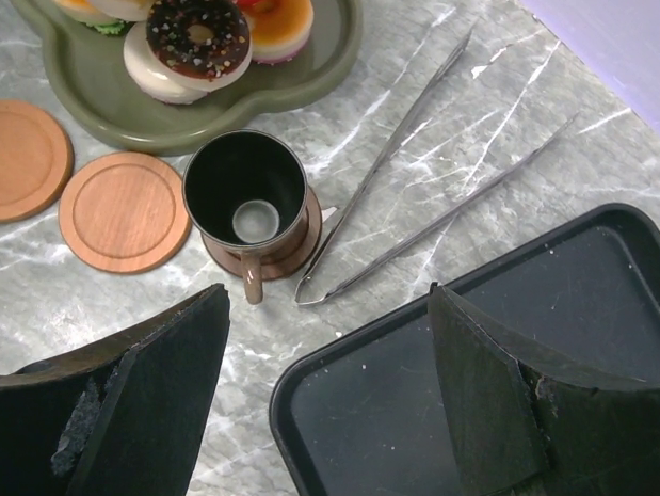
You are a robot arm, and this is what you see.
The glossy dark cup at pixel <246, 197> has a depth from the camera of 30.2 cm.
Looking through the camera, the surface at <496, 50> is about 37.5 cm away.
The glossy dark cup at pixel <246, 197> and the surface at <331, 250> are 7.4 cm apart.
